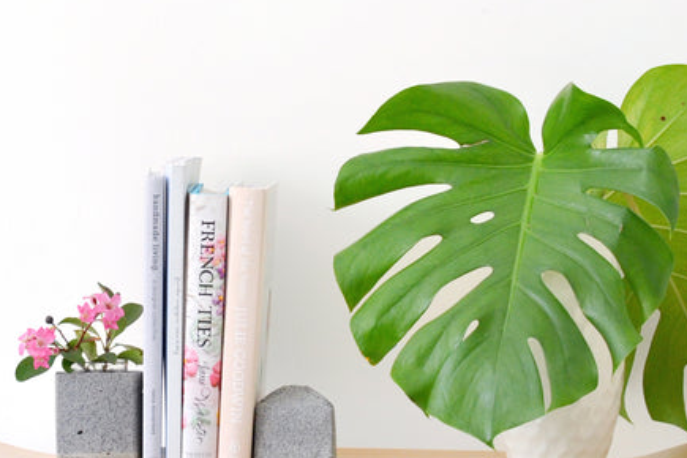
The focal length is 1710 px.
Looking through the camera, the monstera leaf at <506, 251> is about 134.8 centimetres away.
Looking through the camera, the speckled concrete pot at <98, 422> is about 143.8 centimetres away.
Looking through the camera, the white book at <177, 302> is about 142.5 centimetres away.
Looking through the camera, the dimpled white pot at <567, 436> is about 141.7 centimetres away.
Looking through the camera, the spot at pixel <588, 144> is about 135.8 centimetres away.
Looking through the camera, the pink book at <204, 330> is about 141.9 centimetres away.
